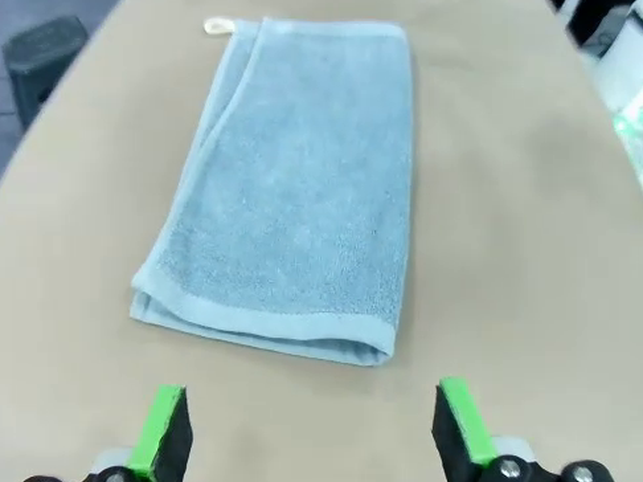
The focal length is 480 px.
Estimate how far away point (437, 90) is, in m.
0.441
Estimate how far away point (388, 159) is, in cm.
38.0
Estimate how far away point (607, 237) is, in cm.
36.9
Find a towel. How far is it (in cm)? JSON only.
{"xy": [281, 249], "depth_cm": 32.5}
